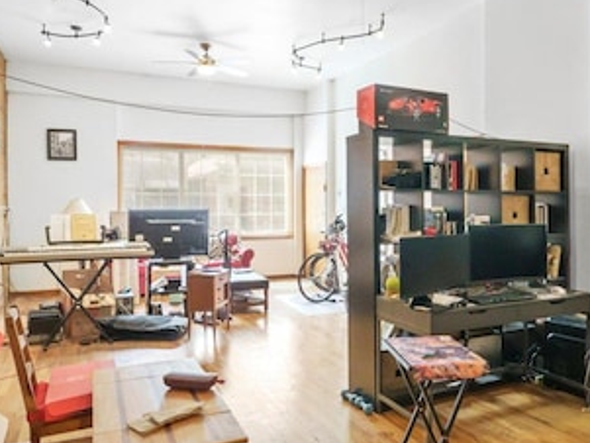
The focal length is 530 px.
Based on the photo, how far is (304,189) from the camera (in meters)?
9.26

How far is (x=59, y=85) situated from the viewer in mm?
8071

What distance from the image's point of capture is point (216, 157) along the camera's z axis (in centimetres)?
898

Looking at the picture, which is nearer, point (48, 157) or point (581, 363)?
point (581, 363)

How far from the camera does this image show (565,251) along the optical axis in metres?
3.95

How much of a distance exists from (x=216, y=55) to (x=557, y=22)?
4482 millimetres

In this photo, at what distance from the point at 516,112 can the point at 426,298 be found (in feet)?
7.56

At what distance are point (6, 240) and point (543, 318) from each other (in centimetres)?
704

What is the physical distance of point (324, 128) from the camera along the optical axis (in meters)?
8.54

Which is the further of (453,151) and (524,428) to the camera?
(453,151)

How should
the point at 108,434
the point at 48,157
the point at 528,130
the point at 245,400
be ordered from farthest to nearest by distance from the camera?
the point at 48,157, the point at 528,130, the point at 245,400, the point at 108,434

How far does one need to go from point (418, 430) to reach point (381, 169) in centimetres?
165

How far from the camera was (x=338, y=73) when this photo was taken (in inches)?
318

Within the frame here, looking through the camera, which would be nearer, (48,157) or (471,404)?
(471,404)

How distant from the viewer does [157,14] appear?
5.74 metres

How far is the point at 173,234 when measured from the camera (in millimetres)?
6433

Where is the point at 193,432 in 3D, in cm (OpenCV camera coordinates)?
(-31, 67, 178)

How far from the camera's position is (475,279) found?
3437 millimetres

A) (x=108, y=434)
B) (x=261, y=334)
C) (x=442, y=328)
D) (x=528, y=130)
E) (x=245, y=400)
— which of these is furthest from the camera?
(x=261, y=334)

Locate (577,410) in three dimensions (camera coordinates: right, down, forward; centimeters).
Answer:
(183, 122, 326)

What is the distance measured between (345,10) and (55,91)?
4678mm

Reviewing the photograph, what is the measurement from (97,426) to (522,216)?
3.30 metres

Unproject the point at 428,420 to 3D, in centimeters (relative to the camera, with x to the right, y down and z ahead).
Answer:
(72, 105, 278)
